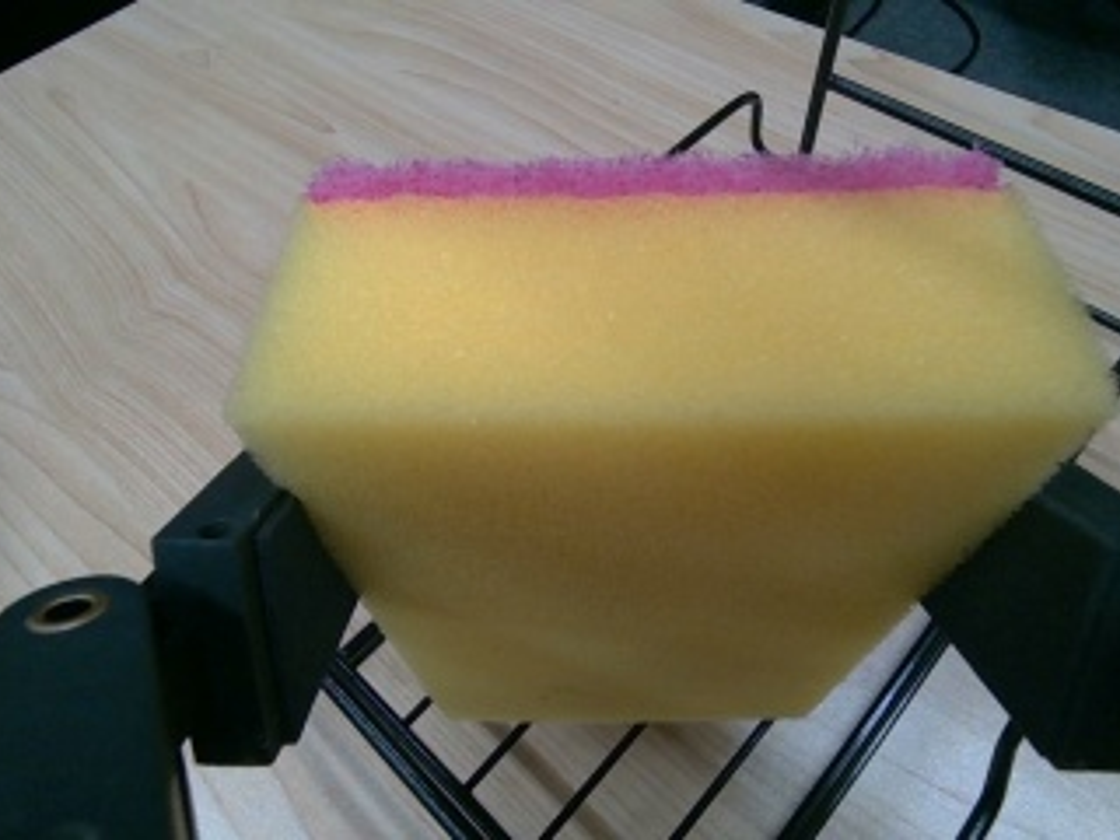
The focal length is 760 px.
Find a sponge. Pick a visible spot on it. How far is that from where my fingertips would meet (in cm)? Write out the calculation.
Where the fingertips would meet: pixel (632, 464), depth: about 11.2 cm
Sponge: pixel (652, 397), depth: about 5.3 cm
Ahead = object depth - fingertip depth = 5.3 - 11.2 = -5.9 cm
Right of the fingertips: about -0.3 cm
Down from the fingertips: about -0.8 cm
Straight-line distance = sqrt(ahead^2 + right^2 + down^2) = sqrt((-5.9)^2 + (-0.3)^2 + (-0.8)^2) = 6.0 cm
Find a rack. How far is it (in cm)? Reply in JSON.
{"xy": [390, 719], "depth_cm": 14.7}
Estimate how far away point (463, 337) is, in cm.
5.5
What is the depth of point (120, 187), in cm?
31.7
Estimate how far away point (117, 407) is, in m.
0.25
